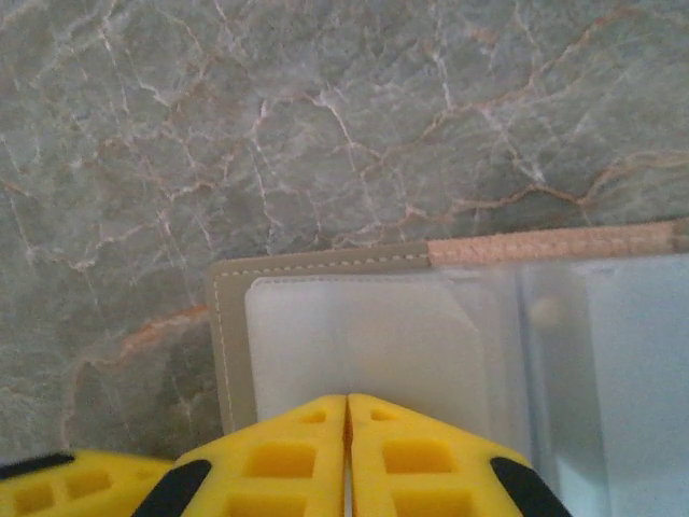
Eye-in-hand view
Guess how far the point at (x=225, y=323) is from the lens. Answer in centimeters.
Depth: 11.4 centimeters.

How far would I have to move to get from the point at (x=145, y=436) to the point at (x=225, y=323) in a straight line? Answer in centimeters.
~5.3 centimeters

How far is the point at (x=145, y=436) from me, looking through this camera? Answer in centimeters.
13.2 centimeters.

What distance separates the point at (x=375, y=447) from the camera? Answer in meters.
Maybe 0.068 meters.

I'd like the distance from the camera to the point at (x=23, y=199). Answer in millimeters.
Looks like 141 millimeters.

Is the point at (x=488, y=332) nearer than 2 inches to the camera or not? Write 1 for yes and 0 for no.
0

